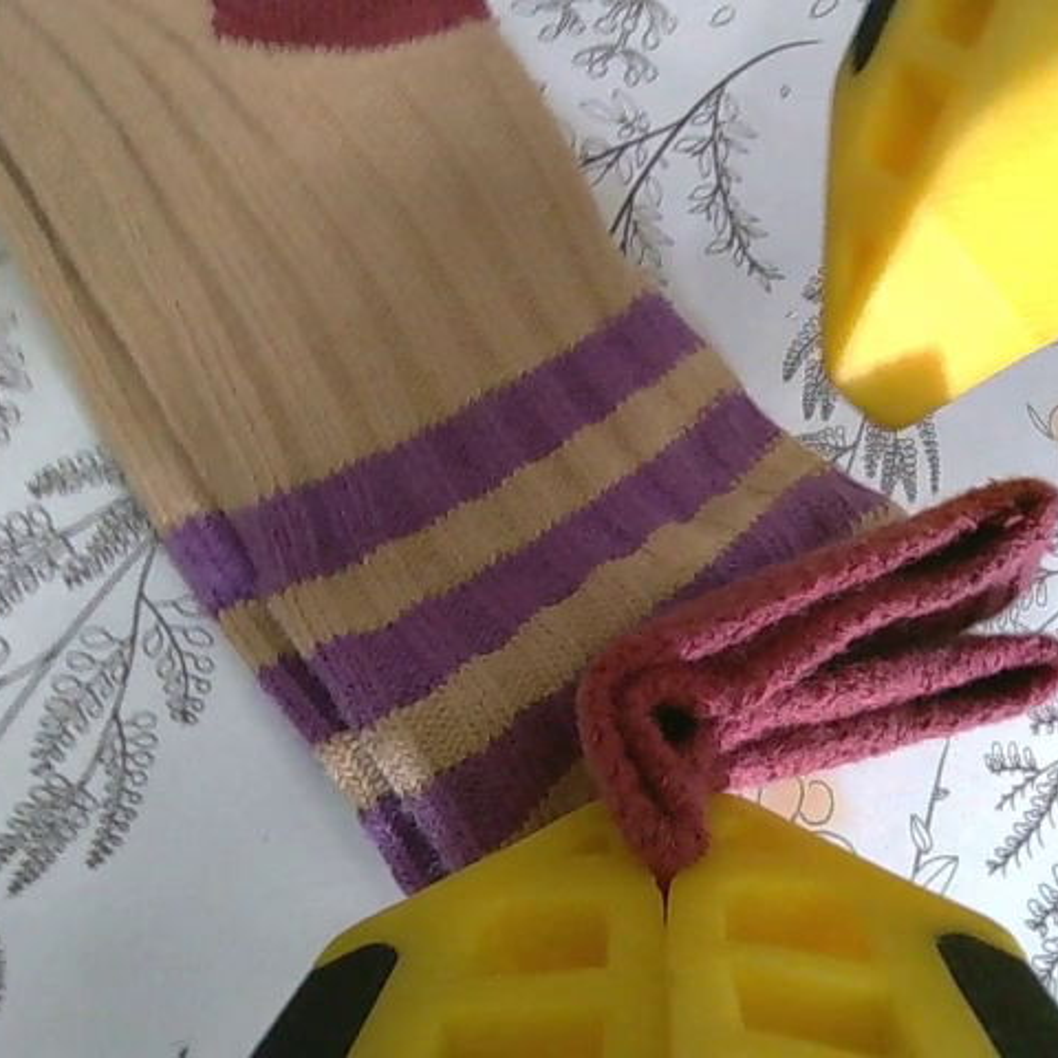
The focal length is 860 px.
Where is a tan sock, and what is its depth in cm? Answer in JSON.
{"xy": [311, 309], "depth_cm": 12.2}
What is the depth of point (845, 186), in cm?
9.4
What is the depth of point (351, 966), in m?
0.06
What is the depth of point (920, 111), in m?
0.09
